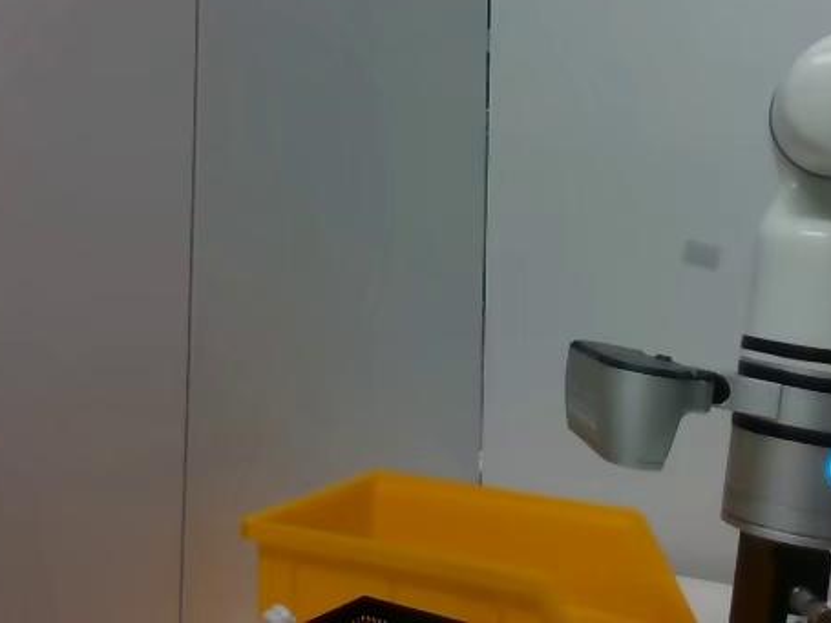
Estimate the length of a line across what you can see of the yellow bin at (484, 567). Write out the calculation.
Real size ≈ 22.3 cm
Edge pixels: (260, 548), (658, 548)
Apparent size = 658 - 260 = 398 px
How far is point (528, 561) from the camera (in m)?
0.661
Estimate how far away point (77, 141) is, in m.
0.582
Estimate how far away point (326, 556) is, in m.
0.585
